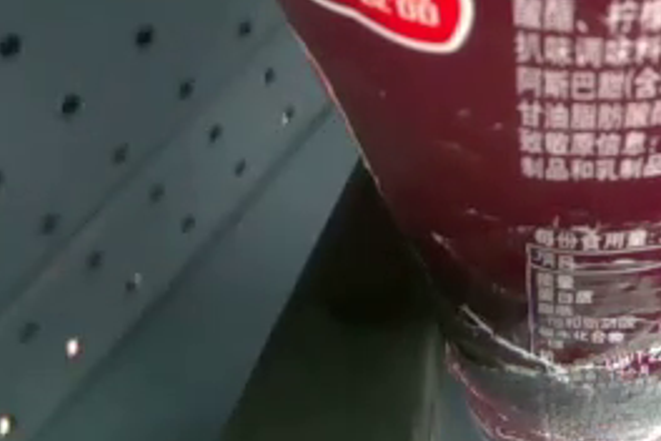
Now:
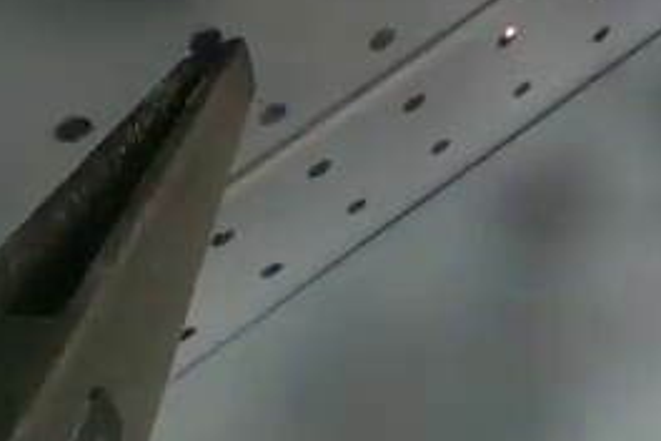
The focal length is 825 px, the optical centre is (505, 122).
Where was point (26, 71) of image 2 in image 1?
out of view
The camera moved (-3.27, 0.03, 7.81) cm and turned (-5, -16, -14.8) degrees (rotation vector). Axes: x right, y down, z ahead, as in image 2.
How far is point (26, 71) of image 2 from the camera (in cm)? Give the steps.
Same point in image 1: out of view, so can't triangulate
Depth by eye ≈ 12.0 cm
